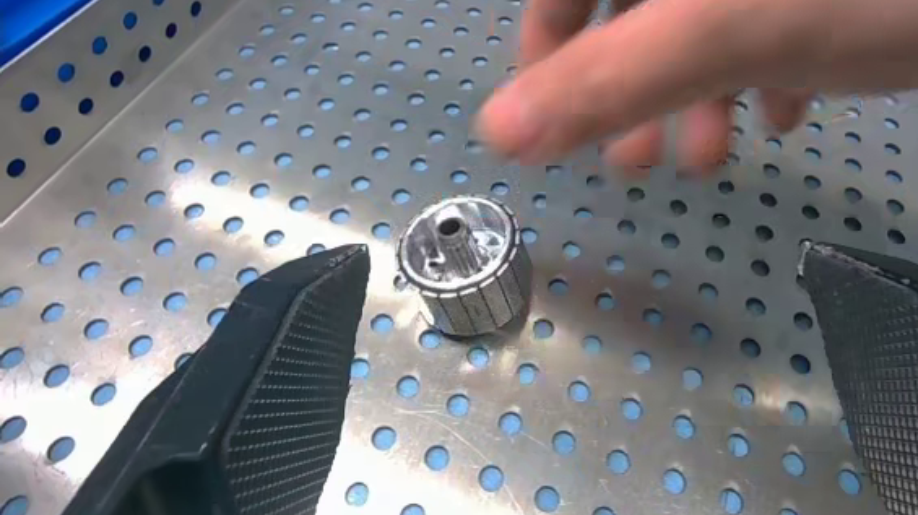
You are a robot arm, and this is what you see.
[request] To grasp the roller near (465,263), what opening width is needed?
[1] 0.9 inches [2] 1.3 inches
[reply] [2]
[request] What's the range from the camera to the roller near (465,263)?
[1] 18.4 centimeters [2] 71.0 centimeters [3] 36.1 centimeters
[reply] [1]
